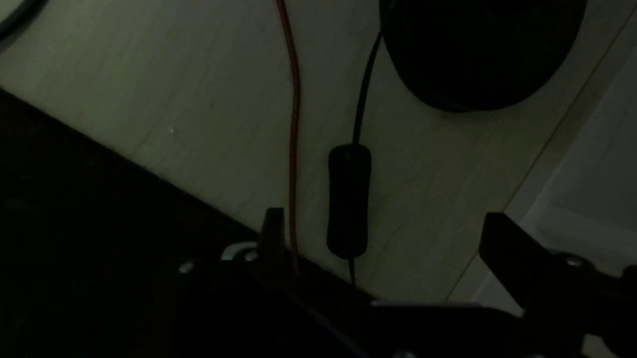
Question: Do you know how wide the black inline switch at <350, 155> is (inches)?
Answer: 0.8 inches.

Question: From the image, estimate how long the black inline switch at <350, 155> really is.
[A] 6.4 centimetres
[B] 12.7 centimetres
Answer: [A] 6.4 centimetres

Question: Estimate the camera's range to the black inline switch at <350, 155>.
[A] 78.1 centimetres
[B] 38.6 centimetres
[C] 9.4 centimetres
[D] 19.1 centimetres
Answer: [D] 19.1 centimetres

